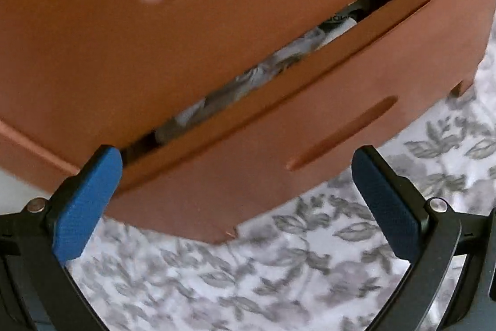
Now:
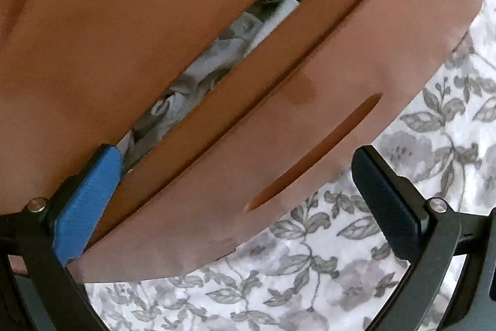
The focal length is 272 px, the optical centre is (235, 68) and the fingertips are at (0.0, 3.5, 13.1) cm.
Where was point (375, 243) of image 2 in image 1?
[367, 246]
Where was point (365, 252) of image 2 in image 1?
[356, 254]
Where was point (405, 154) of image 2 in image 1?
[403, 173]
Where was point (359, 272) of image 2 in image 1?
[347, 272]
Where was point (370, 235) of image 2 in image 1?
[363, 239]
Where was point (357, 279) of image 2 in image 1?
[344, 278]
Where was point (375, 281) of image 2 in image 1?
[360, 283]
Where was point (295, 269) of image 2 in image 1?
[290, 262]
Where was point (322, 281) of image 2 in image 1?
[313, 276]
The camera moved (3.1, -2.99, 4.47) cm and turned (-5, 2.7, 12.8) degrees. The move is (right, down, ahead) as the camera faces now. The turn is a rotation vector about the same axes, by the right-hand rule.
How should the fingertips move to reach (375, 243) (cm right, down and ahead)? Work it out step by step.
Same point in image 1: (367, 246)
Lens distortion: too large to triangulate
Depth by eye ~ 18.8 cm
Right of the camera ~ 12.9 cm
Down from the camera ~ 16.1 cm
From the fingertips = (right, down, depth) - fingertips = (12.9, 16.1, 18.8) - (0.0, 3.5, 13.1) = (12.9, 12.6, 5.7) cm
Between the fingers? no
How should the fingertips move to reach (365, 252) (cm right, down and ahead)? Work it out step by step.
Same point in image 1: (356, 254)
Lens distortion: too large to triangulate
Depth by eye ~ 18.9 cm
Right of the camera ~ 12.1 cm
Down from the camera ~ 17.1 cm
From the fingertips = (right, down, depth) - fingertips = (12.1, 17.1, 18.9) - (0.0, 3.5, 13.1) = (12.1, 13.6, 5.8) cm
Between the fingers? no
